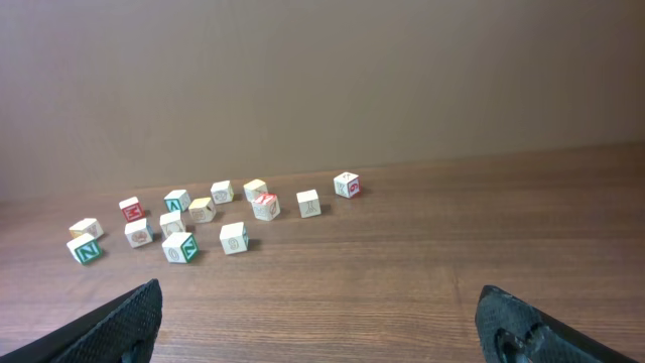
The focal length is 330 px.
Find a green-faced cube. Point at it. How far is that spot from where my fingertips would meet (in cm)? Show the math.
Where the fingertips would meet: at (318, 300), depth ≈ 9.5 cm
Green-faced cube: at (84, 247), depth ≈ 47.3 cm
Forward = object depth − fingertip depth = 47.3 − 9.5 = 37.8 cm
Right of the fingertips ≈ -34.4 cm
Down from the fingertips ≈ 6.3 cm
Distance = √(forward² + right² + down²) = √(37.8² + (-34.4)² + 6.3²) = 51.5 cm
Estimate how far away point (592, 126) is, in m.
0.544
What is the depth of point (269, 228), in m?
0.482
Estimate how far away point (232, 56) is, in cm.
57.0
